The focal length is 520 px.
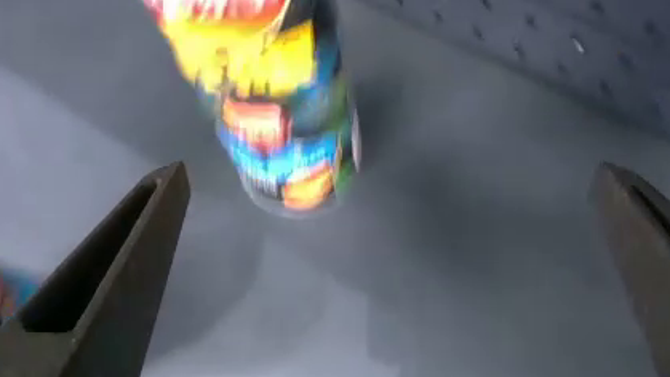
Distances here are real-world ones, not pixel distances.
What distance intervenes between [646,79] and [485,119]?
80 mm

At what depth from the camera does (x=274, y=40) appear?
0.476 ft

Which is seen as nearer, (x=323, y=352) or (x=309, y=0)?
(x=309, y=0)

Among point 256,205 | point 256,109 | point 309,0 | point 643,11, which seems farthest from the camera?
point 256,205

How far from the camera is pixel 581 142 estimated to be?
0.917 feet

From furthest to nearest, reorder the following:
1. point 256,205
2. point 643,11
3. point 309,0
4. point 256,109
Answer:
point 256,205, point 643,11, point 256,109, point 309,0

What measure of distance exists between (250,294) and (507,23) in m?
0.194

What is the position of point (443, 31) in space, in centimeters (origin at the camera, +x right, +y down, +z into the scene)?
(6.3, -9.1, 30.8)

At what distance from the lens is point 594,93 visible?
0.927ft

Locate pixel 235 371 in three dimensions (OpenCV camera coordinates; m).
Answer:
(-0.046, 0.085, 0.241)

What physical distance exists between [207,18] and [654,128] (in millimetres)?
250

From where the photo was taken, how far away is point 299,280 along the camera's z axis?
25.8 centimetres

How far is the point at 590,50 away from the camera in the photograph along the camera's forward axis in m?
0.264

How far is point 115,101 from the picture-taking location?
0.312 metres

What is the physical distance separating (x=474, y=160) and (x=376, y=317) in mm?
98

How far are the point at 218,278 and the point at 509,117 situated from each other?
0.582 ft

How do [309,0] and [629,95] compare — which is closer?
[309,0]

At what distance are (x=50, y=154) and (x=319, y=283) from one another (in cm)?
17.2

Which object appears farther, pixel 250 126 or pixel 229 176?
pixel 229 176

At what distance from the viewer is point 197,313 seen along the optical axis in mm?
254

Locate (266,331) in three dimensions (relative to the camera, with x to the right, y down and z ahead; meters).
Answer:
(-0.033, 0.069, 0.249)

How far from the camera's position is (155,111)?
1.006 feet

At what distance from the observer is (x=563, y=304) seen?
245 mm
